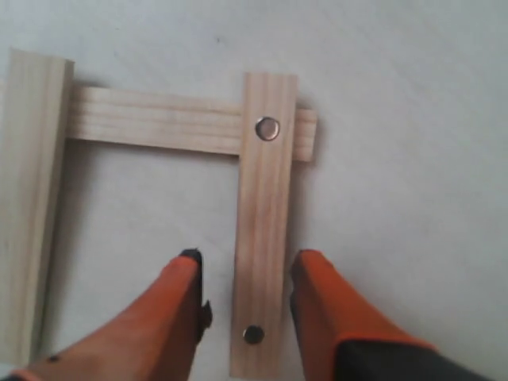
Getting the fingertips onto the wider-looking tan strip near 31,198 requires moving 7.2 cm left, 1.8 cm up and 1.8 cm forward.
The sideways and vertical offset from the gripper's axis to the plain tan cross strip near 159,121 is 3.1 cm left and 4.2 cm up.
The approach depth from the fingertips to the plain tan cross strip near 159,121 is about 2.9 cm.
